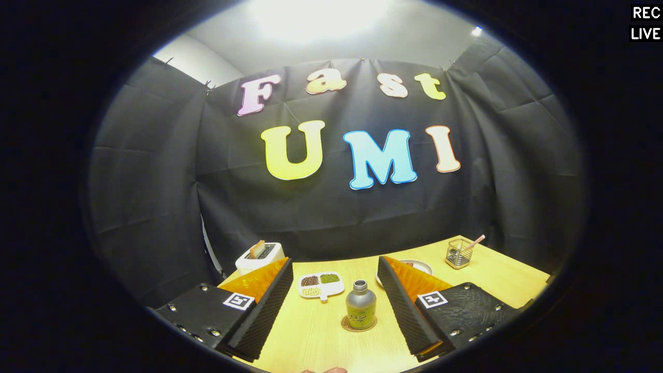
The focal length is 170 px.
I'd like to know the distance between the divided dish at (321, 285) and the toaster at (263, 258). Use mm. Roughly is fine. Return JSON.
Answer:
{"answer_mm": 219}
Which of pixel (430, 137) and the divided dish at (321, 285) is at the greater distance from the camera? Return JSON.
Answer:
{"answer": "pixel (430, 137)"}
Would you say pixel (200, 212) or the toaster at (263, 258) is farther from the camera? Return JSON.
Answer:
{"answer": "pixel (200, 212)"}
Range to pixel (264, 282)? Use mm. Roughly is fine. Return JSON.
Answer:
{"answer_mm": 93}
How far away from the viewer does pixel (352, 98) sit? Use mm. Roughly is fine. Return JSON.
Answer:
{"answer_mm": 775}
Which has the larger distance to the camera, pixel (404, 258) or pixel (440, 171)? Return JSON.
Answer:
{"answer": "pixel (440, 171)"}
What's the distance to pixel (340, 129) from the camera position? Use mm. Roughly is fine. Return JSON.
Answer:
{"answer_mm": 772}
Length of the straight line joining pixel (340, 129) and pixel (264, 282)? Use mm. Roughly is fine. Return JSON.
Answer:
{"answer_mm": 804}
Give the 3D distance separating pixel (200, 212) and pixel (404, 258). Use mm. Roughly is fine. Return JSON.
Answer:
{"answer_mm": 1065}
